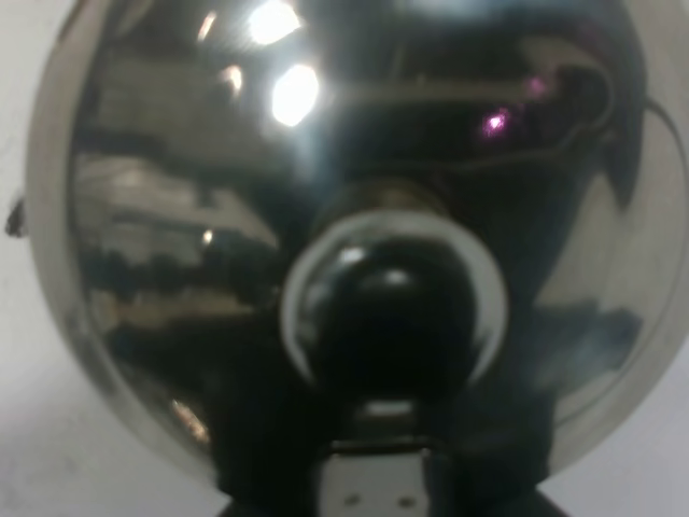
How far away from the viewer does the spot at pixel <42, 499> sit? 166 mm.
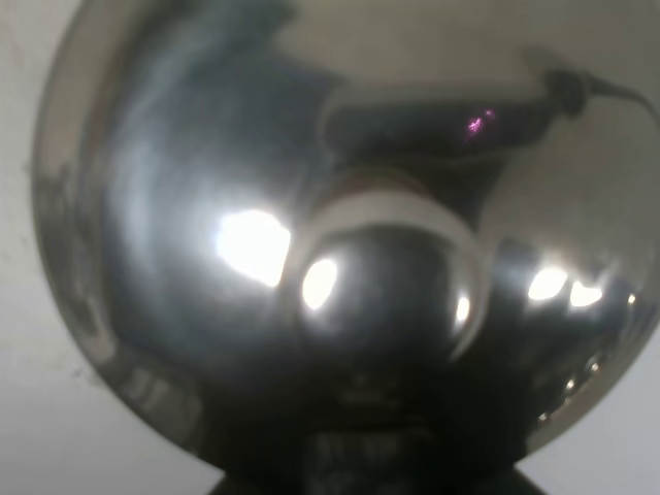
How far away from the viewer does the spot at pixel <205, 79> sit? 161 mm.
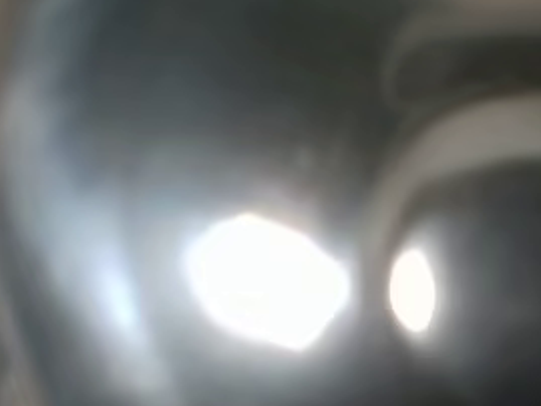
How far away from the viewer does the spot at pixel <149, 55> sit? 161 mm.
